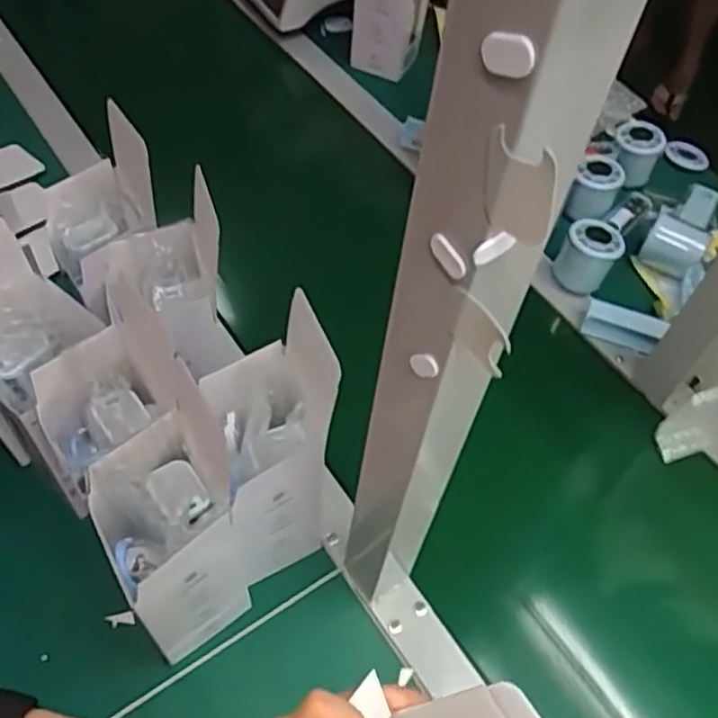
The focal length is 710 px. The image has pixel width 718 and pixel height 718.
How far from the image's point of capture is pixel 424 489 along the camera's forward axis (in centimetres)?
39.8

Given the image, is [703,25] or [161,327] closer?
[161,327]

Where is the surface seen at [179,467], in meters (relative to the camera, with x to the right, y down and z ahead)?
(-0.112, 0.068, 0.446)

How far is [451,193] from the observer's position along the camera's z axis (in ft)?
0.798

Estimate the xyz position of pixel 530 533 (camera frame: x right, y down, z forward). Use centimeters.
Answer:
(22.3, 22.6, 92.4)

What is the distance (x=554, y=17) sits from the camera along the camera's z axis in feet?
0.568

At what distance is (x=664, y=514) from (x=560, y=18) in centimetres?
70.6

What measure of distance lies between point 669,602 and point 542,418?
251 mm

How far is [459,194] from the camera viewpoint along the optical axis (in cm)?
24.1

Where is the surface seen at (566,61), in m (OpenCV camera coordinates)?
(0.055, -0.078, 0.187)

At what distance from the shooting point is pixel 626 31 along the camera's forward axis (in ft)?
0.638

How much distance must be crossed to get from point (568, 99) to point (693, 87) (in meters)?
2.236

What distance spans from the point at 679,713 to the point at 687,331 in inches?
20.39

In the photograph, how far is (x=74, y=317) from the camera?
18.71 inches

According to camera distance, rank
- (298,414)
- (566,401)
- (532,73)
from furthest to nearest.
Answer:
(566,401)
(298,414)
(532,73)

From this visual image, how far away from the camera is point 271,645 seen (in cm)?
53.8

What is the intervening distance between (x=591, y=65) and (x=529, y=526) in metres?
0.800

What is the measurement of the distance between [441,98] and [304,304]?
0.741 feet

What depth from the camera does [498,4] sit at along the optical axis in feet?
0.601

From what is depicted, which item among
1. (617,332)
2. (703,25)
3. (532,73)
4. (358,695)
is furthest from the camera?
(703,25)

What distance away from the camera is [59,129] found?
1.115 meters

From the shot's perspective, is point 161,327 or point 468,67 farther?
point 161,327

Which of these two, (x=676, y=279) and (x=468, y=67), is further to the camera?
(x=676, y=279)
